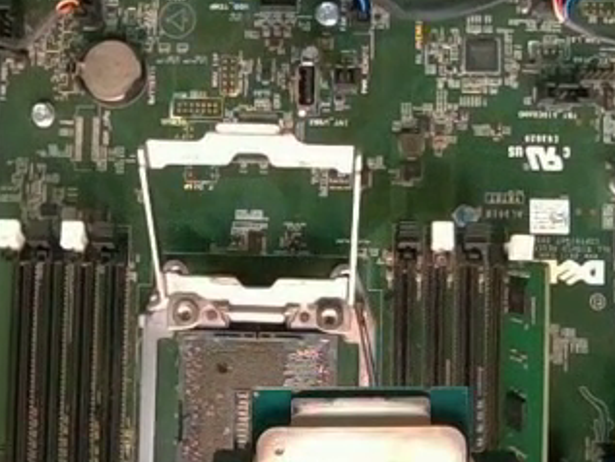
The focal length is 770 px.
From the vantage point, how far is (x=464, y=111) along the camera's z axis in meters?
0.253

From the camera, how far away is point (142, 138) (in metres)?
0.256

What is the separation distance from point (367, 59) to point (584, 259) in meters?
0.097

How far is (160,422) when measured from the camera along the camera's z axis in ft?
0.830

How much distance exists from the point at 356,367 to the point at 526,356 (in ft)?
0.176

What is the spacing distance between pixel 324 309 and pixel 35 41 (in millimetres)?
125

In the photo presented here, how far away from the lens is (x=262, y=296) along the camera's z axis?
0.247 m

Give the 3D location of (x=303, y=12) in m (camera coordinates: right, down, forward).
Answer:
(-0.001, -0.073, 0.254)

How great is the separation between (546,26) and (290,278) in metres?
0.119

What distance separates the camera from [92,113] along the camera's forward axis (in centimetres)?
25.6

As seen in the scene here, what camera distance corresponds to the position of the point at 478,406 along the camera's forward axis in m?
0.248

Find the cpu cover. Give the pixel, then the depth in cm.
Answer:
(249, 150), 25.2 cm

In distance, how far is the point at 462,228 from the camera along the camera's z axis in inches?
9.77

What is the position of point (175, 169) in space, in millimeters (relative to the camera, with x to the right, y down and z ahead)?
(-44, -20, 255)

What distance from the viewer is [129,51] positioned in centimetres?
25.0
